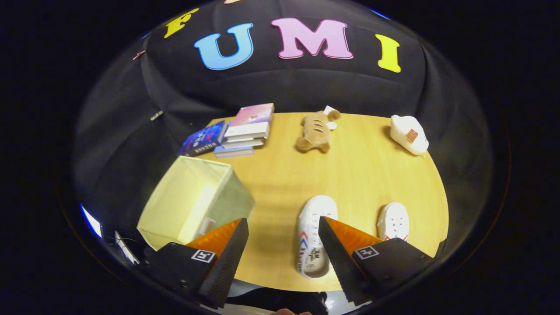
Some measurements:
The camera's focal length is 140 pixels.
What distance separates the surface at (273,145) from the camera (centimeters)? Its depth is about 54 cm.
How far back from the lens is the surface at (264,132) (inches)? It's about 18 in away.
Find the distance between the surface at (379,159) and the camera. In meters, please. Roughly 0.42 m from the viewpoint.
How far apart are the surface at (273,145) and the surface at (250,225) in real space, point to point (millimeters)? I'd say 340 mm.
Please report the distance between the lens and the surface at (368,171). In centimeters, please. About 39 cm.
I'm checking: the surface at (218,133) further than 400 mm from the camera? yes
